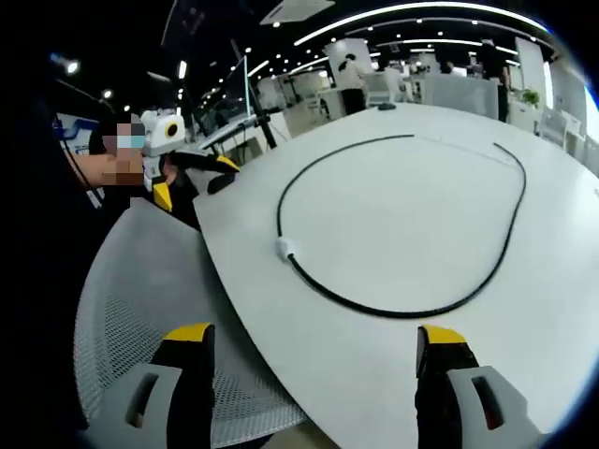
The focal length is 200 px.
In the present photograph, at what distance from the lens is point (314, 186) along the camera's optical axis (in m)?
0.378

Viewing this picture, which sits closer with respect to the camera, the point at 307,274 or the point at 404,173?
the point at 307,274

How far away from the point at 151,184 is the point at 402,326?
0.358 m

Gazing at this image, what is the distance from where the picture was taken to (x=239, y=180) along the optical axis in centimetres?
55.0

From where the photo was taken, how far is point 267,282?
0.236m

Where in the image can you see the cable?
[514,223]

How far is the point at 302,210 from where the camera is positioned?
1.080ft

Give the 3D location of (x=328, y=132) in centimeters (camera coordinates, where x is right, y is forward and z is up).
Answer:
(7.5, 66.0, 36.7)

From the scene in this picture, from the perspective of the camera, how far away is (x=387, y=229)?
242 mm

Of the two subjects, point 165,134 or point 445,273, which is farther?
point 165,134

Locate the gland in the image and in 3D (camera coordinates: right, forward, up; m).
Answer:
(285, 247), at (-0.030, 0.262, -0.020)

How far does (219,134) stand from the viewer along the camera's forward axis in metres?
0.565

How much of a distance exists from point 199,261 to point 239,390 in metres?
0.254

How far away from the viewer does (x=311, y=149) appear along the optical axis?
557 millimetres

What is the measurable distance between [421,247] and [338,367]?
0.519 feet

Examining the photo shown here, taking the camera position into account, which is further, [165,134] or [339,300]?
[165,134]

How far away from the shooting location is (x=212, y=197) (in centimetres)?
51.6

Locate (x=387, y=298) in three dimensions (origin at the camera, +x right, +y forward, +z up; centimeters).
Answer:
(7.7, 17.5, -6.5)

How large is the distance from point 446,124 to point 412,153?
332mm
